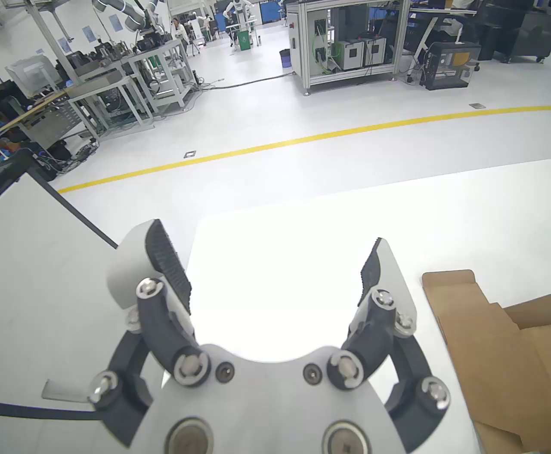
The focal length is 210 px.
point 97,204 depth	1.90 metres
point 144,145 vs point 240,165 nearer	point 240,165
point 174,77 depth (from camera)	2.91 metres
